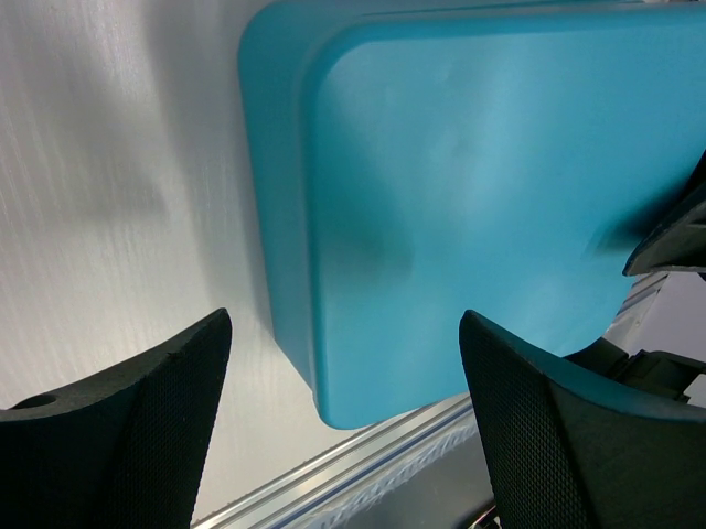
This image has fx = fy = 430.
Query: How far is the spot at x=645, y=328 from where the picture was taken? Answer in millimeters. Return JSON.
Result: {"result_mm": 769}
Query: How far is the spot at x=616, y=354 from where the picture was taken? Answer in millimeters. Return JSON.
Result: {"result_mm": 496}
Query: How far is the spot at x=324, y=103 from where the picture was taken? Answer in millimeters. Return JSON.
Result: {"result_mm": 109}
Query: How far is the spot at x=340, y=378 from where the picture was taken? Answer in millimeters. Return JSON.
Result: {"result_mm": 184}
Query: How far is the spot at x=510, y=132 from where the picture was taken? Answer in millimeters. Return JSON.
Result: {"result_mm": 140}
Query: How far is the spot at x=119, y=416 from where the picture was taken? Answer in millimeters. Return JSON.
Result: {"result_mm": 77}
